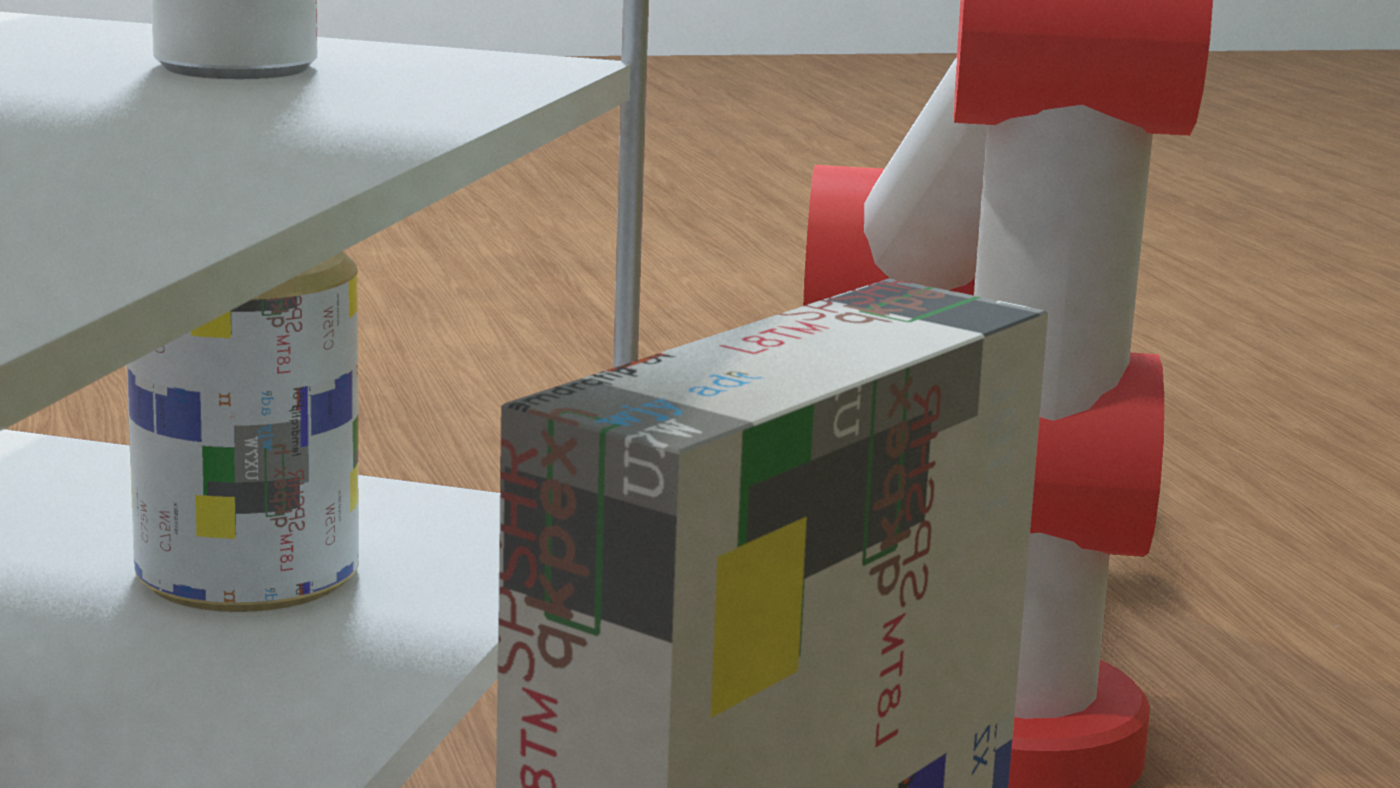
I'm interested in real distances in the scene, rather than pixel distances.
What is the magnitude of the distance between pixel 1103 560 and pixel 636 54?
358 mm

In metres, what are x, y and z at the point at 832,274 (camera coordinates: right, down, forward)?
(0.064, -0.057, 1.110)

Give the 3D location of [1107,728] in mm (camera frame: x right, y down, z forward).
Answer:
(180, 148, 1022)

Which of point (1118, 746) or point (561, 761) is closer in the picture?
point (561, 761)

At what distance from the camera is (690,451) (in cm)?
53.6

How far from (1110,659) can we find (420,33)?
6.537ft

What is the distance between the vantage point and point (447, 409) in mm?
1551

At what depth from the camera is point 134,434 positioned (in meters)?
0.742

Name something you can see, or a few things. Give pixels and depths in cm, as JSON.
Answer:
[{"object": "can", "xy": [251, 450], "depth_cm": 72.5}]

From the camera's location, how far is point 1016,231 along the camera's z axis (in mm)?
965

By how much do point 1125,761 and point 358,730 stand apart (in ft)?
1.539

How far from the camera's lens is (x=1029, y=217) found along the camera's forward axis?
959 millimetres

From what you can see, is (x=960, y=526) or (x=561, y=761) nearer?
(x=561, y=761)

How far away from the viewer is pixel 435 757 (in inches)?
41.27

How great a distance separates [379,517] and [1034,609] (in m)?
0.322

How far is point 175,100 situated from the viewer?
0.699 m

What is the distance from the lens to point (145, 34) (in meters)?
0.823

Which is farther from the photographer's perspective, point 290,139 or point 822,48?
point 822,48
